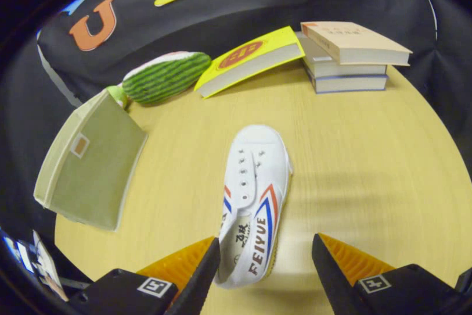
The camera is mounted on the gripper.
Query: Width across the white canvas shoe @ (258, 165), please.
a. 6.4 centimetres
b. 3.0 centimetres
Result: a
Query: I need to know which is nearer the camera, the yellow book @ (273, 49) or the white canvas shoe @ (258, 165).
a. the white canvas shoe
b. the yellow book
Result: a
